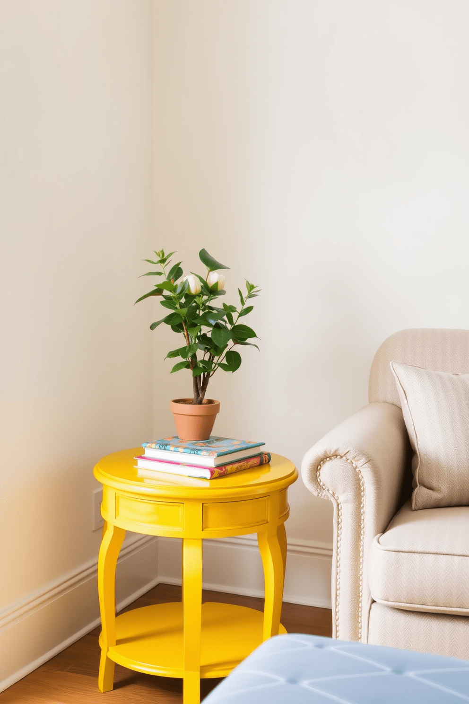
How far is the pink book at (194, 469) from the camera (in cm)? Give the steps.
Edge pixels: (136, 465), (268, 462)
Physical span ≈ 31.9 cm
Apparent span = √((268 - 136)² + (465 - 462)²) = 132 px
Focal length ≈ 610 px
Distance = focal length × physical span / apparent span = 610 × 31.9 / 132 = 147.4 cm
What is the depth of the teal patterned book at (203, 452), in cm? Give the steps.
Edge pixels: (144, 450), (261, 452)
Physical span ≈ 28.5 cm
Apparent span = √((261 - 144)² + (452 - 450)²) = 117 px
Distance = focal length × physical span / apparent span = 610 × 28.5 / 117 = 148.6 cm
